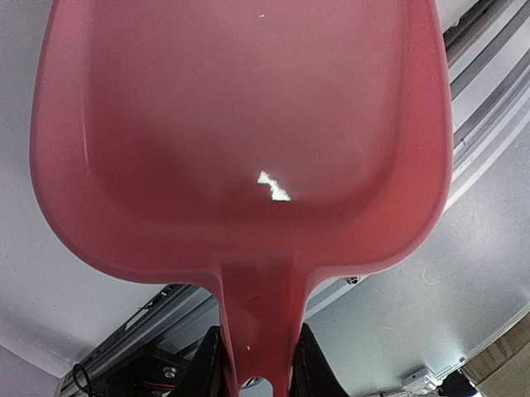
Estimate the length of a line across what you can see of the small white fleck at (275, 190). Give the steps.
Actual size ≈ 1.2 cm
Edge pixels: (260, 174), (284, 201)
Apparent size = √((284 − 260)² + (201 − 174)²) = 36 px
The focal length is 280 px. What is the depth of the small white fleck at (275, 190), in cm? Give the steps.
Distance from the camera = focal length × actual size / apparent size = 280 × 1.2 / 36 = 9.3 cm
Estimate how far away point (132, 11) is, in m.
0.08
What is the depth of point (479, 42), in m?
0.12
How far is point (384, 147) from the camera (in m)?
0.09
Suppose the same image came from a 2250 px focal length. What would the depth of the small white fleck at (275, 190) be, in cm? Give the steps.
Distance from the camera = focal length × actual size / apparent size = 2250 × 1.2 / 36 = 75.0 cm
